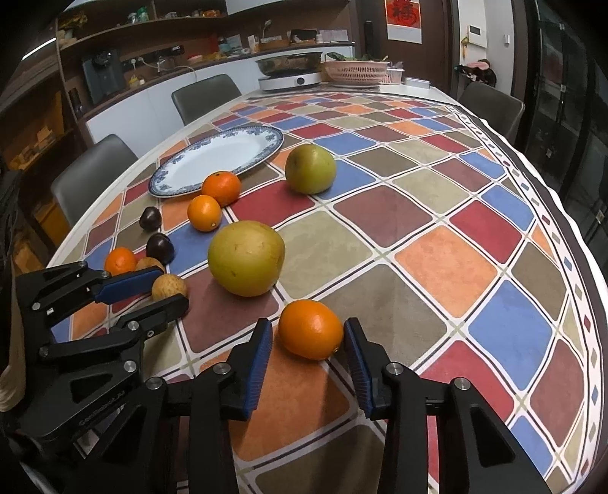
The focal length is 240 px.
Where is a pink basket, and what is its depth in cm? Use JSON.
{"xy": [358, 70], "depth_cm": 55.1}
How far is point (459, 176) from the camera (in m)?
0.23
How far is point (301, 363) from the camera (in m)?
0.12
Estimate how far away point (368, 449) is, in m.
0.09
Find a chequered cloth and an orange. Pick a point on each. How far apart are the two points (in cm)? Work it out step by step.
Chequered cloth: pixel (444, 262), depth ≈ 15.5 cm
Orange: pixel (310, 328), depth ≈ 10.9 cm
Gap in the image plane ≈ 10.6 cm
Depth gap = 15.5 - 10.9 = 4.6 cm
Straight-line distance = √(gap in the image plane² + depth gap²) = √(10.6² + 4.6²) = 11.6 cm
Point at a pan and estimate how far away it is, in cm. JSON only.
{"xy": [291, 64], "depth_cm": 59.6}
